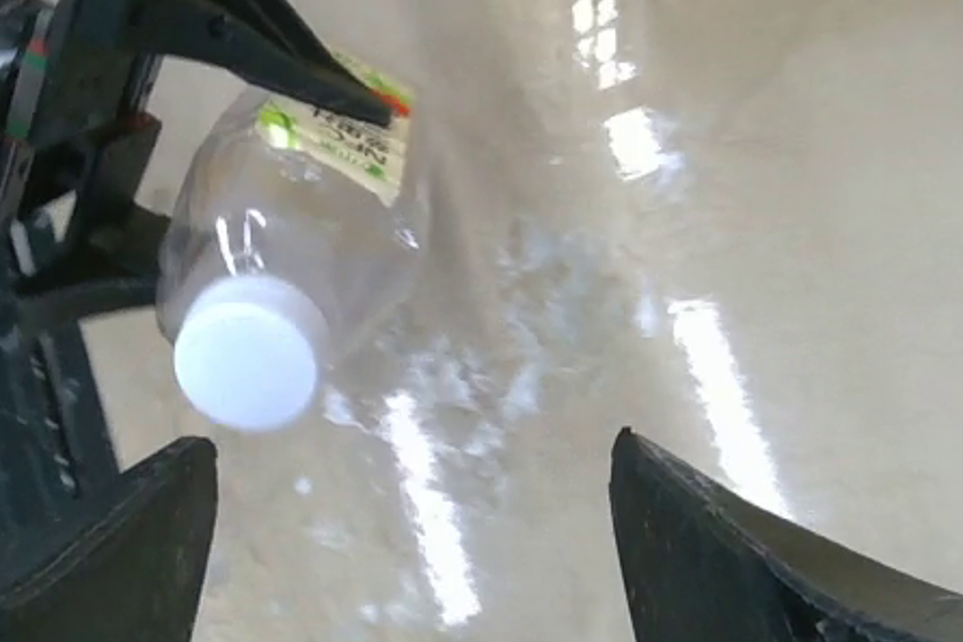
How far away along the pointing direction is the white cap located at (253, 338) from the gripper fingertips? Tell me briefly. About 2.4 inches along the axis.
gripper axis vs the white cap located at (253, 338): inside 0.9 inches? no
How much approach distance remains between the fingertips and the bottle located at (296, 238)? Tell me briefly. Approx. 4.1 inches.
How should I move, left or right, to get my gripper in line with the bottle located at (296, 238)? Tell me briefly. Easy: left.
